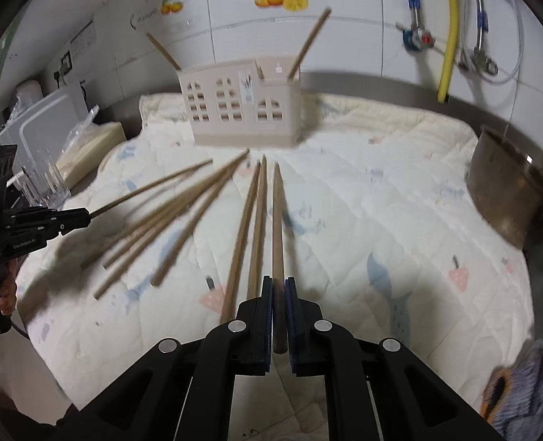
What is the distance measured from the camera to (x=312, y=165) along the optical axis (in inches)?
11.19

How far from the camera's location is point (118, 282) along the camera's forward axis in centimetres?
17.1

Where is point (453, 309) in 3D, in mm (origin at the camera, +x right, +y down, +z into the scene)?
(145, 69, 122)

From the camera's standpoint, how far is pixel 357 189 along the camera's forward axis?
0.240m

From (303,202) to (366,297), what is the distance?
118 mm

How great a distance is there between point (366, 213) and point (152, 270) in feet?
0.701

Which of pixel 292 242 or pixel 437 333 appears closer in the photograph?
pixel 437 333

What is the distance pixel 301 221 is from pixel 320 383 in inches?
5.58

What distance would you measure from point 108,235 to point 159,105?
34.9cm

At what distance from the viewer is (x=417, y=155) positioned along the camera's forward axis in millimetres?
301

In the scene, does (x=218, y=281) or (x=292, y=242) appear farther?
(x=292, y=242)

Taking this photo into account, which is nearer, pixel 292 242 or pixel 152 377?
pixel 152 377

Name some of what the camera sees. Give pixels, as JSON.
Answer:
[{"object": "yellow hose", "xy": [450, 36]}, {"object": "metal pot", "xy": [512, 195]}]

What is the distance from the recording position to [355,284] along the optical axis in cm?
15.5

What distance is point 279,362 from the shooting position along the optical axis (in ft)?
0.387

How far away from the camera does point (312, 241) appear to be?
0.189m

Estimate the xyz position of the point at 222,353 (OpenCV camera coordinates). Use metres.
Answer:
(-0.016, 0.043, 0.062)

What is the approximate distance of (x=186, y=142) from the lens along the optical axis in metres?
0.388
